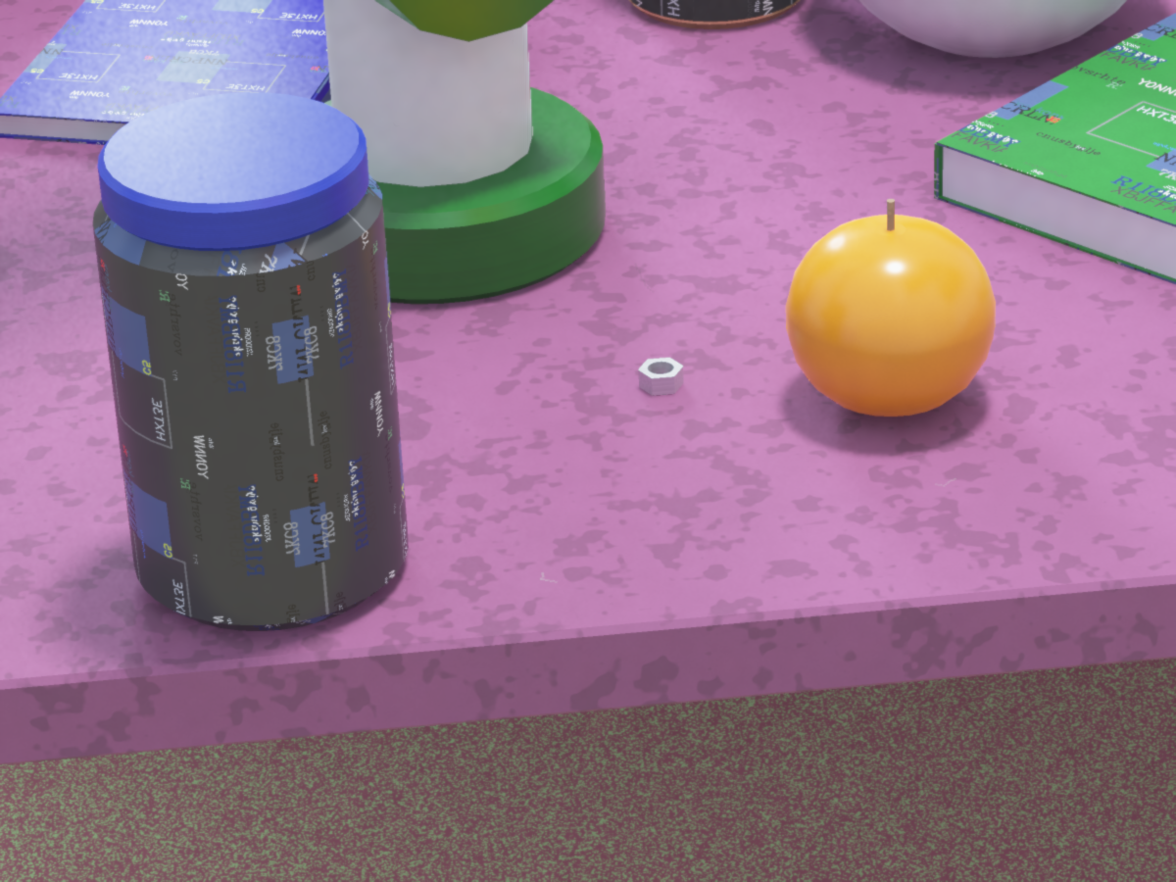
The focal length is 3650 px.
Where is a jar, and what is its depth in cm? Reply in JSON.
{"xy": [252, 359], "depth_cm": 103.3}
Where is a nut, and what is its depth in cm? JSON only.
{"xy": [661, 376], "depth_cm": 119.5}
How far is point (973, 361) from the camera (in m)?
1.158
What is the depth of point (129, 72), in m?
1.413
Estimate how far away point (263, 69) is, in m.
1.410
